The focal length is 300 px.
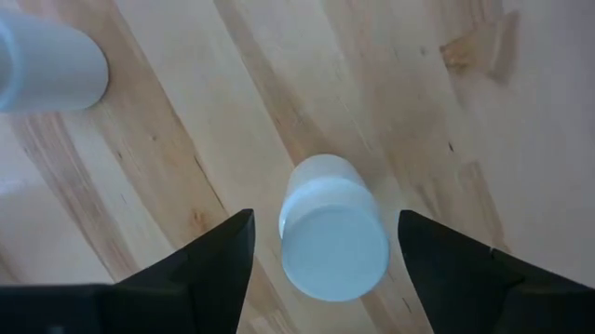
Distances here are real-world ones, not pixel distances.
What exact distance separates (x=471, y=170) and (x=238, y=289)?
142 mm

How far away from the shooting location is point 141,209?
17.3 centimetres

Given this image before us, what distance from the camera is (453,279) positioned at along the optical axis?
2.91 inches

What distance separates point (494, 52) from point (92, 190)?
0.229 meters

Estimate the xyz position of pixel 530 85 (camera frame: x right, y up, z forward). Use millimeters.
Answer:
(121, 43, 154)

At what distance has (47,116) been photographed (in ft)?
0.534

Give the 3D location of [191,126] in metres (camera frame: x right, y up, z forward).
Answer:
(-0.057, 0.022, 0.162)

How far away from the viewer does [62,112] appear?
16.2 cm

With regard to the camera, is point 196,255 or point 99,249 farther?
point 99,249

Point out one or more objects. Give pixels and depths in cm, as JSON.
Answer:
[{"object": "upright bottle", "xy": [332, 244], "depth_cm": 9.9}]

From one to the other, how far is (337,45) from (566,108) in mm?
126

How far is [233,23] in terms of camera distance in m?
0.151

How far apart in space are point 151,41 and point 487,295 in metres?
0.172

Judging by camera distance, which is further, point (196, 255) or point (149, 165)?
point (149, 165)

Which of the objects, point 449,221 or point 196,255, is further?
point 449,221

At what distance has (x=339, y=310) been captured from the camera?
0.186 m

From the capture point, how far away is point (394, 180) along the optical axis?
0.167m

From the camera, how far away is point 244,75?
0.156 meters
